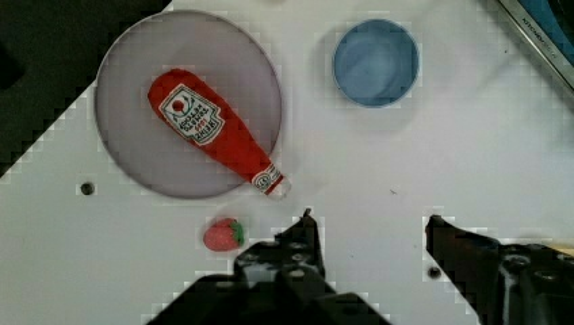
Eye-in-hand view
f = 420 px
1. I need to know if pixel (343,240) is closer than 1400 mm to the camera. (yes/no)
Yes.
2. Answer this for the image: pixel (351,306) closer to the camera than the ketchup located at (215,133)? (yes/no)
Yes.
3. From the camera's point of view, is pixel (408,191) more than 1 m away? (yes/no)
No.
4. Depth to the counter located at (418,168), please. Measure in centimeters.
58.2 cm.
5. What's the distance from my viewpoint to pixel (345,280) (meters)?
0.575 m.
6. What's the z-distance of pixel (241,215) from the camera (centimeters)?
57.7 cm.
